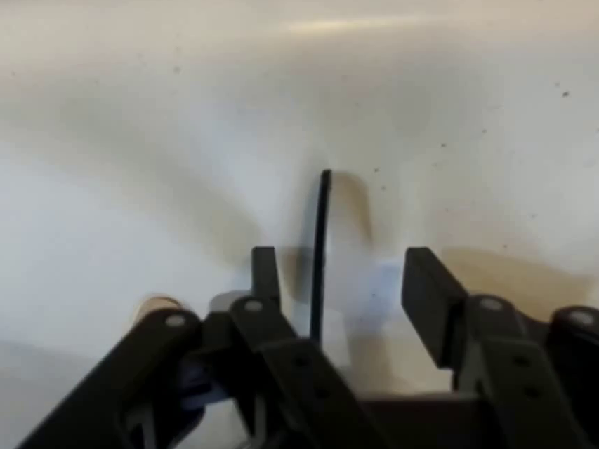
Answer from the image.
what depth is the spot at pixel 350,408 at
[A] 0.042 m
[B] 0.084 m

B

What's the straight distance from the table at 6,174 over to the black scoop at 319,258?
[A] 0.026 m
[B] 0.051 m
[C] 0.192 m
[D] 0.099 m

D

Which lies at the greater depth: the table at 6,174 or the spot at pixel 27,432?
[A] the spot at pixel 27,432
[B] the table at 6,174

A

Please report the distance between the lens and the spot at pixel 505,182.
[A] 0.173 m
[B] 0.276 m
[C] 0.441 m
[D] 0.108 m

A

Depth check: which is nearer the camera, the spot at pixel 229,436 or the spot at pixel 291,287?
[A] the spot at pixel 229,436
[B] the spot at pixel 291,287

B

Estimate how far from the lens the black scoop at 319,258 is.
[A] 0.172 m
[B] 0.085 m

A

does the camera sit more than 0.06 m from the spot at pixel 90,396
[A] Yes
[B] No

A

